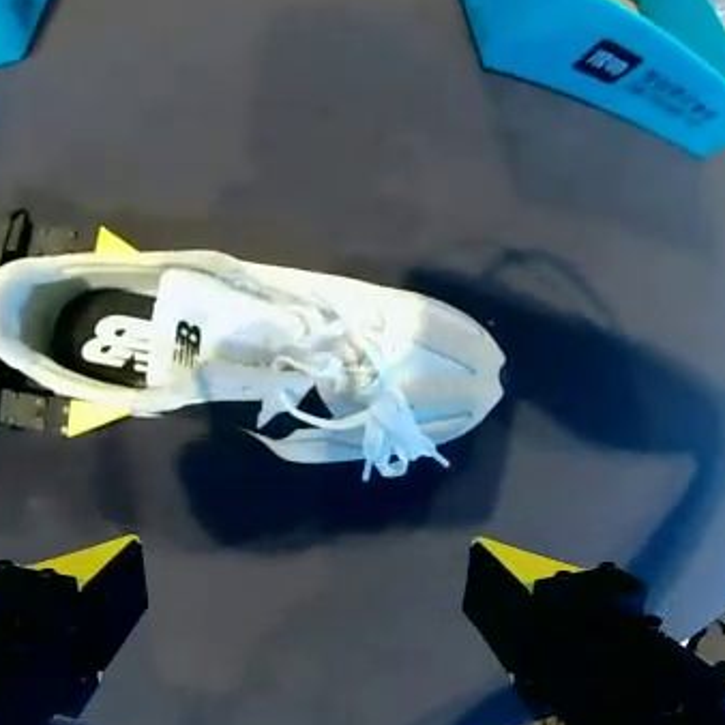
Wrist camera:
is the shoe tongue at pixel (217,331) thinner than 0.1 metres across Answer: Yes
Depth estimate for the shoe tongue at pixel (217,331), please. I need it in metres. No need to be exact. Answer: It's 0.19 metres away.
